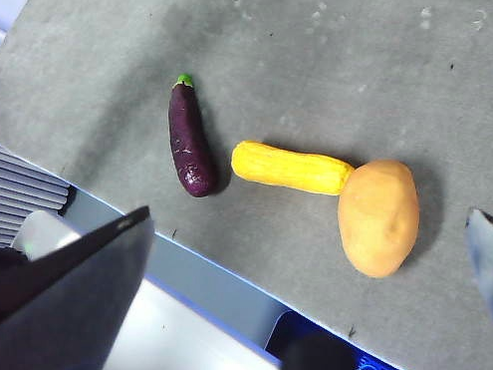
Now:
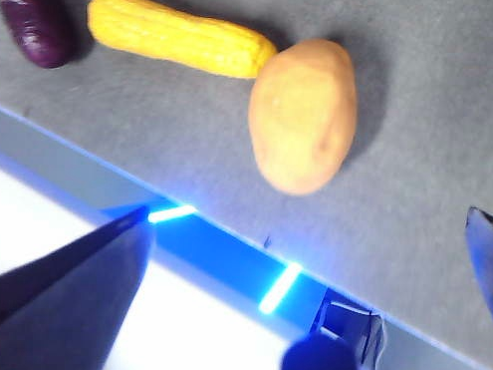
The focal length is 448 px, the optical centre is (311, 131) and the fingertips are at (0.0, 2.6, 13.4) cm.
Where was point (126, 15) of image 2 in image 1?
[257, 154]
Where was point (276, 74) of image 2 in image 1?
[357, 178]
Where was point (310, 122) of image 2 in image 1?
[382, 208]
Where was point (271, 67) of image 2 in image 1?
[354, 175]
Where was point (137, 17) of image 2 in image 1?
[264, 155]
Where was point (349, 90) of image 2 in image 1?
[411, 191]
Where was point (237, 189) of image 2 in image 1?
[327, 286]
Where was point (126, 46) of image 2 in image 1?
[254, 175]
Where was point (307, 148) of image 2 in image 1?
[381, 228]
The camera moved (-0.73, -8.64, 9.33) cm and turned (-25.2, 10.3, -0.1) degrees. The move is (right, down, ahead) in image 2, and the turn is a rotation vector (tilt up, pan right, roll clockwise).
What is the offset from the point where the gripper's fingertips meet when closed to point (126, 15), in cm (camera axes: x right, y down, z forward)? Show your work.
Match in image 1: (257, 154)
Lens distortion: small
Without the rotation = (257, 154) rotated by (25.2, -10.3, 0.1) degrees = (163, -57)
Parallax in y = -57 - 15 = -72 px
Pixels from centre = -57 - 131 = -188 px
Depth = (focal length · move down - pixels from centre · move ahead) / parallax = (448 · (-8.64) - (-188) · 9.33) / (-72) = (-3870.72 - (-1754.04)) / (-72) = -2116.68 / (-72) = 29.4 cm
Right of the camera ≈ -12.0 cm
Down from the camera ≈ -7.5 cm
From the fingertips = (right, down, depth) - fingertips = (-12.0, -7.5, 29.4) - (0.0, 2.6, 13.4) = (-12.0, -10.1, 16.0) cm
Between the fingers? no
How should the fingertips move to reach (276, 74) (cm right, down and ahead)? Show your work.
Match in image 1: (357, 178)
Lens distortion: small
Without the rotation = (357, 178) rotated by (25.2, -10.3, 0.1) degrees = (275, -26)
Parallax in y = -26 - 74 = -100 px
Pixels from centre = -26 - 131 = -157 px
Depth = (focal length · move down - pixels from centre · move ahead) / parallax = (448 · (-8.64) - (-157) · 9.33) / (-100) = (-3870.72 - (-1464.81)) / (-100) = -2405.91 / (-100) = 24.1 cm
Right of the camera = (x - centre x) · depth / focal length = (276 - 311) · 24.1 / 448 = -1.9 cm
Down from the camera = (y - centre y) · depth / focal length = (74 - 131) · 24.1 / 448 = -3.1 cm
From the fingertips = (right, down, depth) - fingertips = (-1.9, -3.1, 24.1) - (0.0, 2.6, 13.4) = (-1.9, -5.7, 10.7) cm
Between the fingers? no
